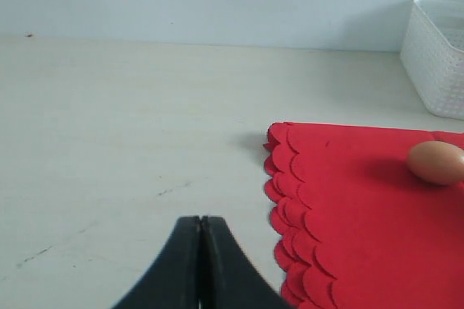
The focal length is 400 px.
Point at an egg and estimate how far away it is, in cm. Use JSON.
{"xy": [435, 162], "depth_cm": 38.1}
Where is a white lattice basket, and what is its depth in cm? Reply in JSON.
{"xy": [432, 55], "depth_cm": 49.7}
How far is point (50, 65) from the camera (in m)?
0.576
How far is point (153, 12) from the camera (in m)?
0.633
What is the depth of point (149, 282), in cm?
8.0
